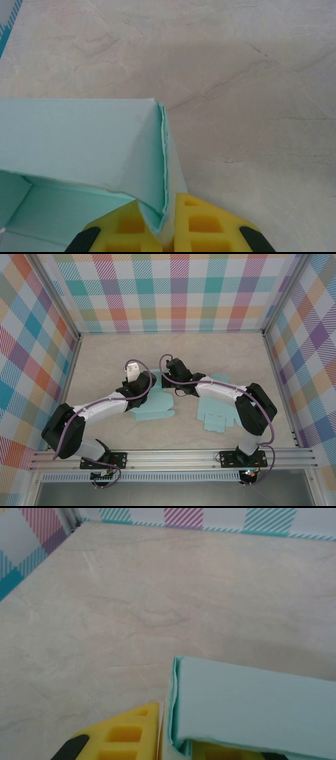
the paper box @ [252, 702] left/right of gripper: right
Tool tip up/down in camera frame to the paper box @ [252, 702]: up
